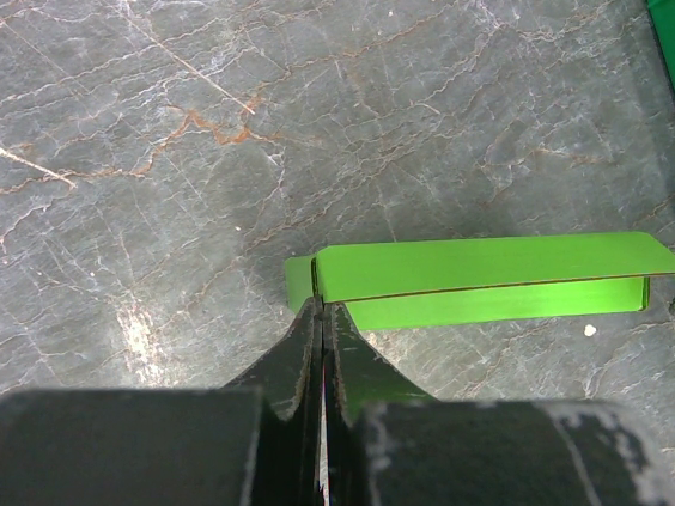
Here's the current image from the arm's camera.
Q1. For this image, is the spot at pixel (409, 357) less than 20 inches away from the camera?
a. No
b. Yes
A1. b. Yes

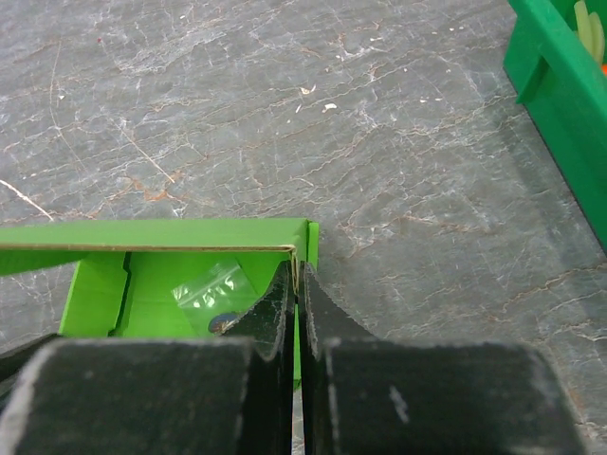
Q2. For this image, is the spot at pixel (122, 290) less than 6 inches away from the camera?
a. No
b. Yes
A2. a. No

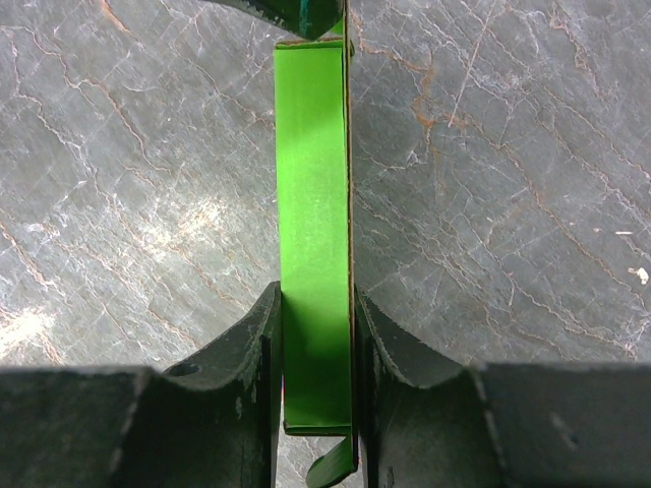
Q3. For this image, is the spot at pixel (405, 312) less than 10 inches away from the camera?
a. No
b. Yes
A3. b. Yes

